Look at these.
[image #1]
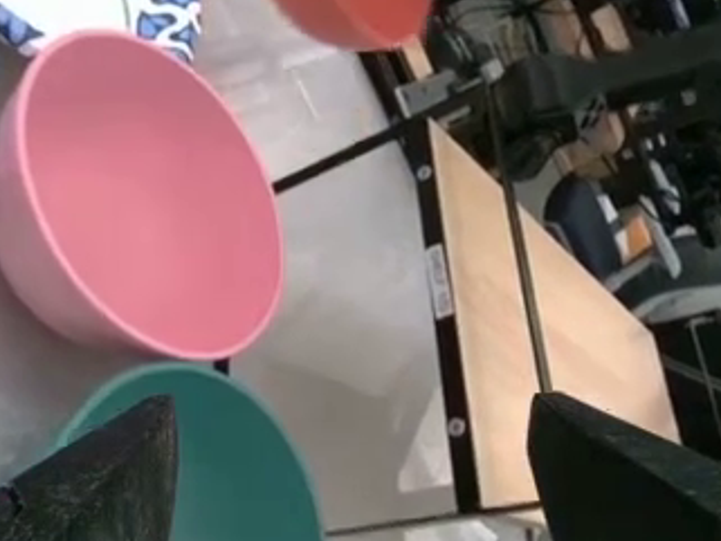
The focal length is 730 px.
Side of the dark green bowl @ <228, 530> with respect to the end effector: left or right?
Left

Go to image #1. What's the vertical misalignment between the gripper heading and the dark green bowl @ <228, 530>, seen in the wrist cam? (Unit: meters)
Down by 0.167 m

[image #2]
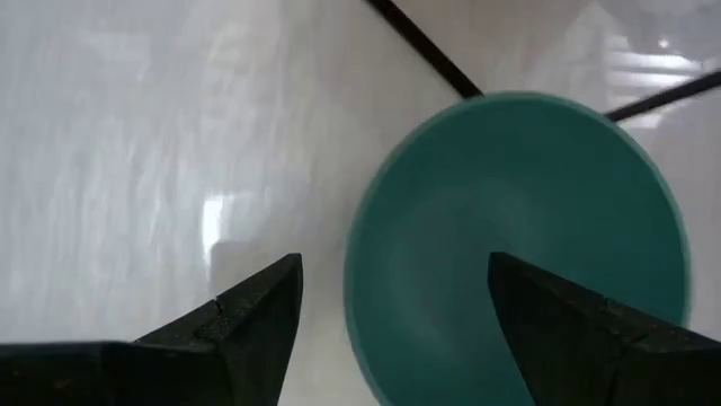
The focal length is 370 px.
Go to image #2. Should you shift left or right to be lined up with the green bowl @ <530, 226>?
Right

